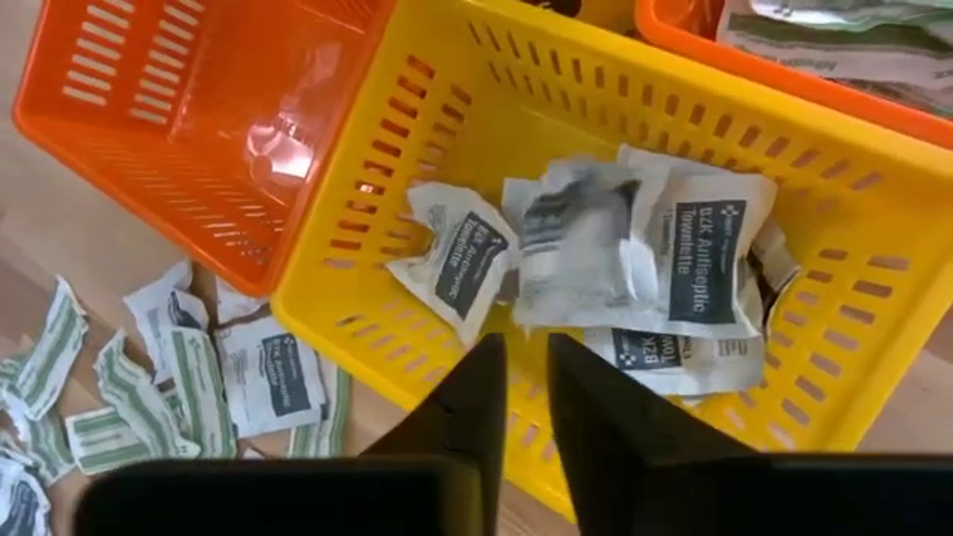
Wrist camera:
What side-to-side motion aligns the claw with the yellow basket at <834, 371>?
A. right: 7.2cm
B. left: 7.2cm
Answer: A
Where is the yellow basket at <834, 371> vertically relative to where my hand is pointing, in the wrist camera image? (in cm)
Answer: down: 0.7cm
the depth at the yellow basket at <834, 371>?
A. 11.3cm
B. 21.7cm
Answer: A
